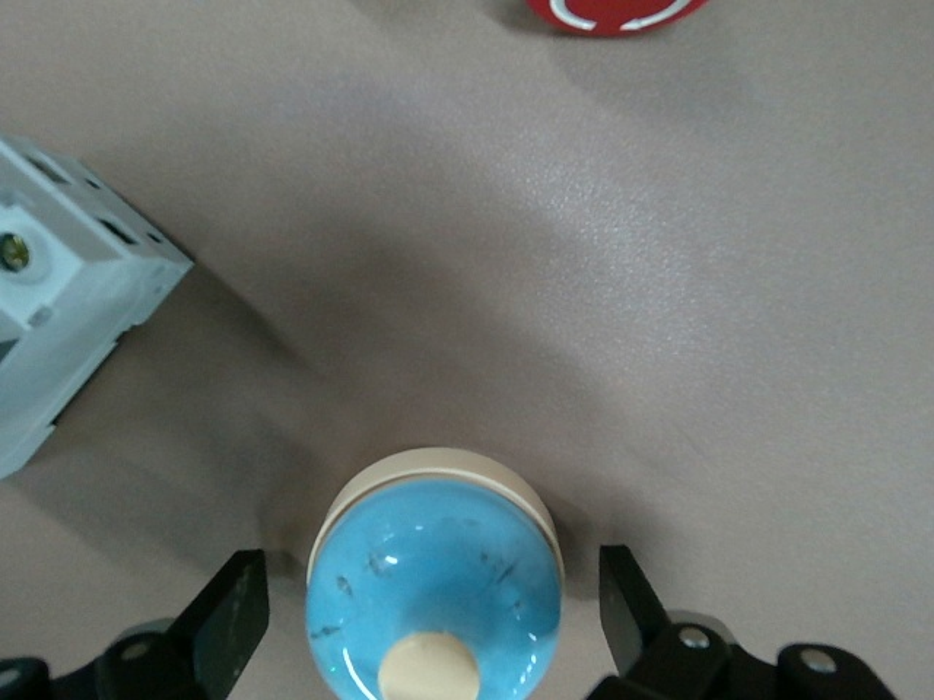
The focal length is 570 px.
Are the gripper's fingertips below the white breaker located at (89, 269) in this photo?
yes

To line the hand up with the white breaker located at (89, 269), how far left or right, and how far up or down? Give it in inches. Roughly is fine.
2 left, 3 up

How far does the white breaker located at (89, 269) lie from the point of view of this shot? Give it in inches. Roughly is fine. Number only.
4

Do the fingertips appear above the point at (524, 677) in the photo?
yes

